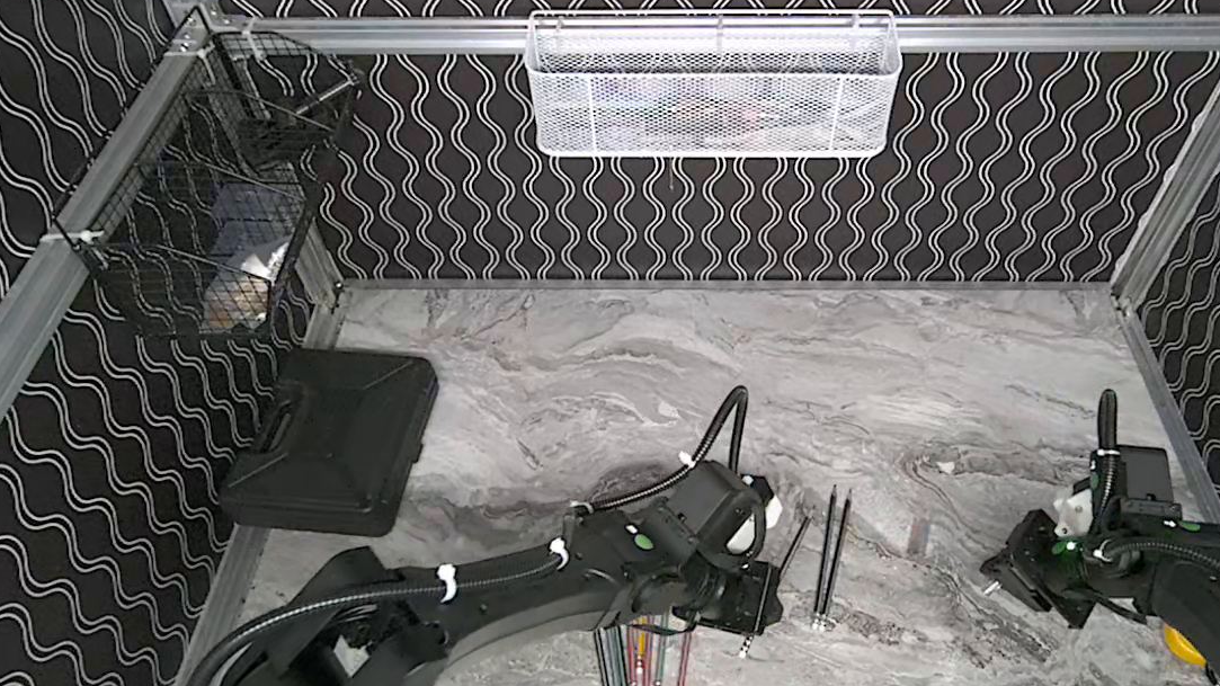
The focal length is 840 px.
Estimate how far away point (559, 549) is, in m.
0.572
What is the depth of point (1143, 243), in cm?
118.9
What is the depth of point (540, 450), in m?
1.057
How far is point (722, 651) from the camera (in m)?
0.893
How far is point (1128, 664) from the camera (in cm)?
88.7
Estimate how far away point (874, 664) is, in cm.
88.8
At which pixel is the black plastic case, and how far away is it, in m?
(347, 426), 1.005 m
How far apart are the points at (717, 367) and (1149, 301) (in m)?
0.653
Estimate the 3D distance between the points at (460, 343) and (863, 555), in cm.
60.8
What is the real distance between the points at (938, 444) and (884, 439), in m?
0.067
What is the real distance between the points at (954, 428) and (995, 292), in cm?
26.4
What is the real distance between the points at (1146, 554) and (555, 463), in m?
0.652
